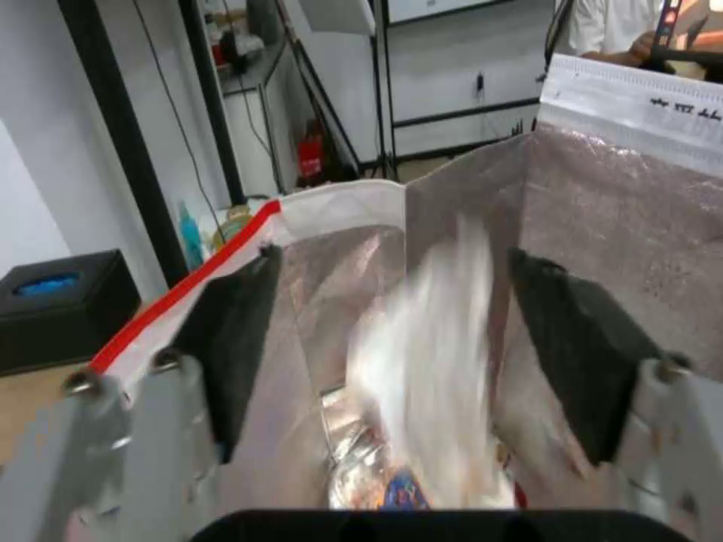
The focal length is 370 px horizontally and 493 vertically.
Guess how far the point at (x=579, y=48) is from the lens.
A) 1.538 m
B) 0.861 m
A) 1.538 m
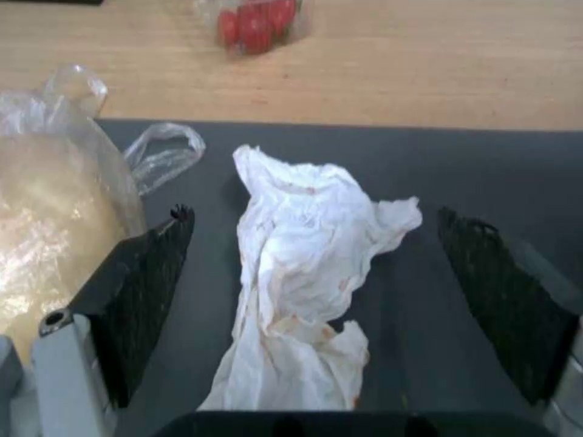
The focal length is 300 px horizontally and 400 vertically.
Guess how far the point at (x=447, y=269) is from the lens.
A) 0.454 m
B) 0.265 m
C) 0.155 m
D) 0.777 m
C) 0.155 m
